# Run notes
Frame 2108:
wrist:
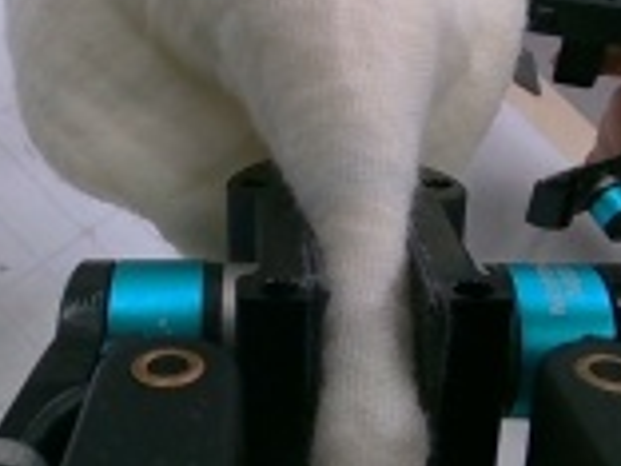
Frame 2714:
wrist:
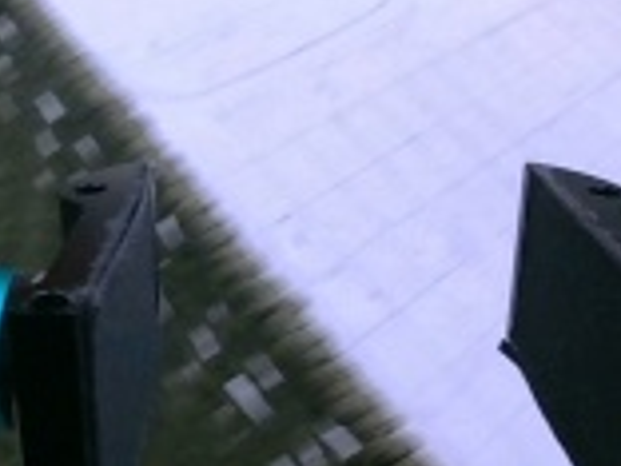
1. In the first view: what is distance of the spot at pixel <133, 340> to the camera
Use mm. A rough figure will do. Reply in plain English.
Somewhere near 73mm.
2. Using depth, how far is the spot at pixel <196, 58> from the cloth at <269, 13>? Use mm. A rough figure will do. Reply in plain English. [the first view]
18mm
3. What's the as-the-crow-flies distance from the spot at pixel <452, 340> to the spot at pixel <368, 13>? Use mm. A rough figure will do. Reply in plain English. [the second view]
150mm or so.
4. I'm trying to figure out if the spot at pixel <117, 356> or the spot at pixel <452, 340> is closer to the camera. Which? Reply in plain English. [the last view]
The spot at pixel <117, 356> is in front.
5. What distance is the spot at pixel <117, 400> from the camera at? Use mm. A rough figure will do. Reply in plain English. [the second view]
Close to 81mm.
